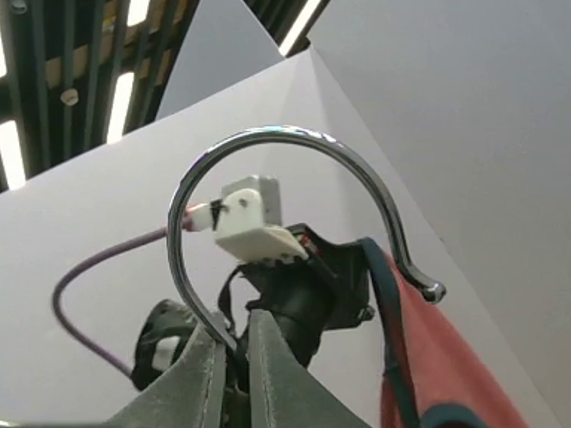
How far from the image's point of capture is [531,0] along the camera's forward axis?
2.549 ft

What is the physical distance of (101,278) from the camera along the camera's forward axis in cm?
89.3

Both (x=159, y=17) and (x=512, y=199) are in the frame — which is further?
(x=159, y=17)

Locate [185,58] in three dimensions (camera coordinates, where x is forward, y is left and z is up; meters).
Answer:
(1.503, 0.257, 0.395)

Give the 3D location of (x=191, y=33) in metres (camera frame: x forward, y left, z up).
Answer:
(1.424, 0.229, 0.434)

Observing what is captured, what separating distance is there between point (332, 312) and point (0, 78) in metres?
2.78

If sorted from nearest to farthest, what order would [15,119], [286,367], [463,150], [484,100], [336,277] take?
1. [286,367]
2. [336,277]
3. [484,100]
4. [463,150]
5. [15,119]

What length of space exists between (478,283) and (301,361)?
2.412 feet

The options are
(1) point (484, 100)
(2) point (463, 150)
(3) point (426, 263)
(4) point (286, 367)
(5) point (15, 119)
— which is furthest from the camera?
(5) point (15, 119)

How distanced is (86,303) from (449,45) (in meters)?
0.67

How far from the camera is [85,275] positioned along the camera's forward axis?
0.89 metres

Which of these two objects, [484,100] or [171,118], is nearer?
[484,100]

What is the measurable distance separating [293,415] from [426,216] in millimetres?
1061

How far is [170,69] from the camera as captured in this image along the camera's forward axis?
3.81m

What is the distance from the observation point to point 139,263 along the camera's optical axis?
0.92 meters

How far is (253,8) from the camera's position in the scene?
3762 mm

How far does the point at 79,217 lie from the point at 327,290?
584 mm

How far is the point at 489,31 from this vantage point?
0.84 meters

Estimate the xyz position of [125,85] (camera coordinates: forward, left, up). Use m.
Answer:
(3.649, 1.002, 0.803)

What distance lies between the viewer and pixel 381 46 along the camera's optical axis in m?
1.01

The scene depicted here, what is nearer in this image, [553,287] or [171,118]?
[553,287]

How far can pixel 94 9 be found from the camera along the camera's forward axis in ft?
8.95

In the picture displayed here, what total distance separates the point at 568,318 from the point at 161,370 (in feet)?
2.52
